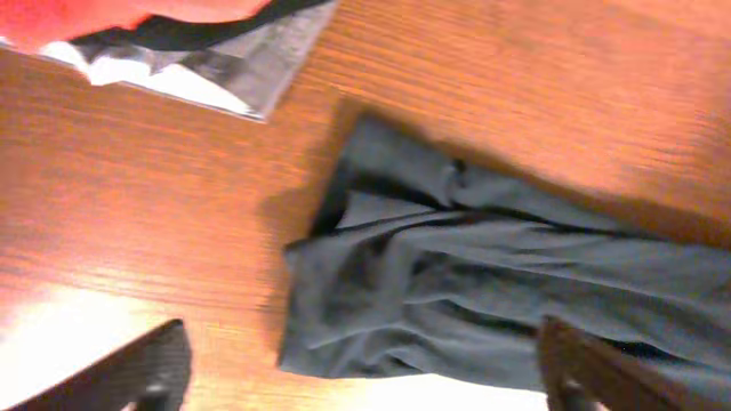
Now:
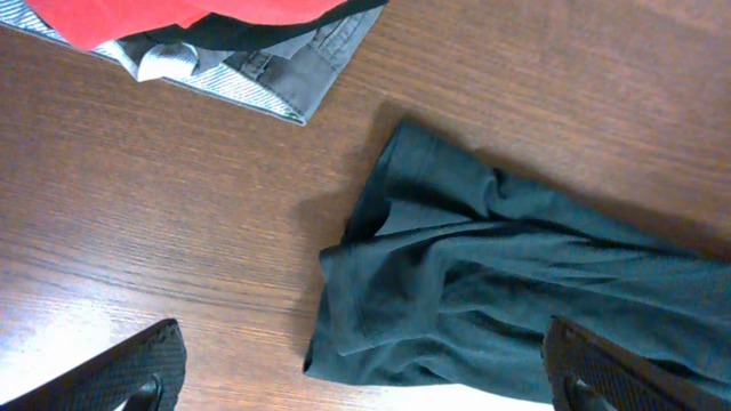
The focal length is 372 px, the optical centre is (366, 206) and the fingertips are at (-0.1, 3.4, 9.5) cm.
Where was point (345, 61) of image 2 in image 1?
[300, 58]
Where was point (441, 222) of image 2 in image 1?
[402, 213]
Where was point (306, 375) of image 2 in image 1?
[280, 370]
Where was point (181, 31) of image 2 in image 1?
[126, 33]
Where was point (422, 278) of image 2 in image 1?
[386, 269]
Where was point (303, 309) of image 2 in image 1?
[274, 305]
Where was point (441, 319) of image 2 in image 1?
[410, 309]
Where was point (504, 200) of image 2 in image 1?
[465, 189]
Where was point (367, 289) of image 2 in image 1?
[331, 281]
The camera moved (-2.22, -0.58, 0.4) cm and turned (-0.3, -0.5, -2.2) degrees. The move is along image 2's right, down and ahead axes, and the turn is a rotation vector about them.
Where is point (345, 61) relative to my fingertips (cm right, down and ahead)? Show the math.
Same point in image 1: (300, 58)
Lens distortion: small
With the camera's turn undone = (300, 58) rotated by (0.3, 0.5, 2.2) degrees = (309, 54)
Disparity in x = 309 − 345 = -36 px
Pixels from centre = 309 − 366 = -57 px
Depth = (focal length × move right − pixels from centre × move ahead) ÷ disparity = (372 × (-2.22) − (-57) × 0.4) ÷ (-36) = (-825.84 − (-22.8)) ÷ (-36) = -803.04 ÷ (-36) = 22.3 cm
Right of the camera = (x − centre x) × depth ÷ focal length = (345 − 366) × 22.3 ÷ 372 = -1.3 cm
Down from the camera = (y − centre y) × depth ÷ focal length = (61 − 206) × 22.3 ÷ 372 = -8.7 cm
From the fingertips = (right, down, depth) − fingertips = (-1.3, -8.7, 22.3) − (-0.1, 3.4, 9.5) = (-1.2, -12.1, 12.8) cm
Between the fingers? no
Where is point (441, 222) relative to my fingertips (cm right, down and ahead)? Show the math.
Same point in image 1: (402, 213)
Lens distortion: small
With the camera's turn undone = (402, 213) rotated by (0.3, 0.5, 2.2) degrees = (405, 212)
Disparity in x = 405 − 441 = -36 px
Pixels from centre = 405 − 366 = 39 px
Depth = (focal length × move right − pixels from centre × move ahead) ÷ disparity = (372 × (-2.22) − 39 × 0.4) ÷ (-36) = (-825.84 − 15.6) ÷ (-36) = -841.44 ÷ (-36) = 23.4 cm
Right of the camera = (x − centre x) × depth ÷ focal length = (441 − 366) × 23.4 ÷ 372 = 4.7 cm
Down from the camera = (y − centre y) × depth ÷ focal length = (222 − 206) × 23.4 ÷ 372 = 1.0 cm
From the fingertips = (right, down, depth) − fingertips = (4.7, 1.0, 23.4) − (-0.1, 3.4, 9.5) = (4.8, -2.4, 13.9) cm
Between the fingers? no
